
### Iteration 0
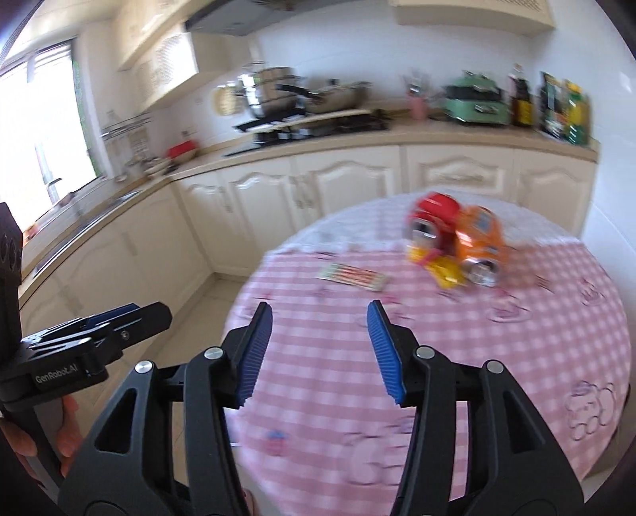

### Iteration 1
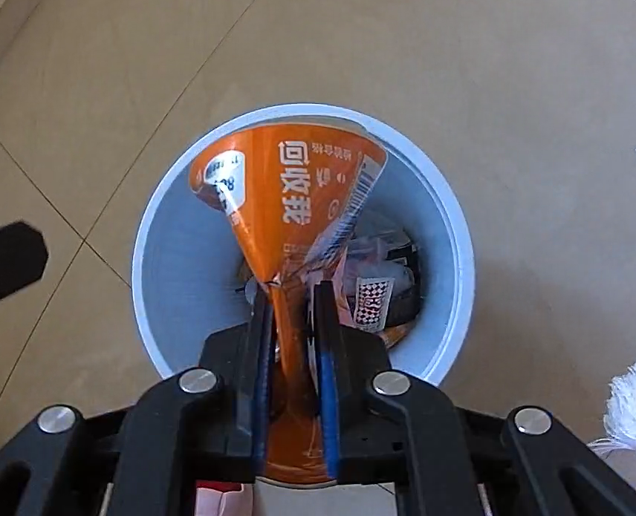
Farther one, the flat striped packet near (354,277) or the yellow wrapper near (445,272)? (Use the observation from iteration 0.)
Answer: Farther: the flat striped packet
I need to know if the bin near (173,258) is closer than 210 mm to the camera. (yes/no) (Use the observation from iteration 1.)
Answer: no
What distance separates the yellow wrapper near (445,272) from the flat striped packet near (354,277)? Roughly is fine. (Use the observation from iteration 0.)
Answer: About 117 mm apart.
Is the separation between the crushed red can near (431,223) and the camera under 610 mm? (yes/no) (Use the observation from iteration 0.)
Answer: yes
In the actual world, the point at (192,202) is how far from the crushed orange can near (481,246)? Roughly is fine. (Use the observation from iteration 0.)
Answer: Straight line: 1373 mm.
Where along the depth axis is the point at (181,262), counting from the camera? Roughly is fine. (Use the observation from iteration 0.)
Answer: Around 1314 mm.
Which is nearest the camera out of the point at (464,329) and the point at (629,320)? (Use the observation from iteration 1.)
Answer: The point at (464,329) is closer to the camera.
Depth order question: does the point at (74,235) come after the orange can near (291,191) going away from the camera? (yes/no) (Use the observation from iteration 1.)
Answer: yes
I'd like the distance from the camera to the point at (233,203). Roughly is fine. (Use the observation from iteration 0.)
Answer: Somewhere near 1133 mm.
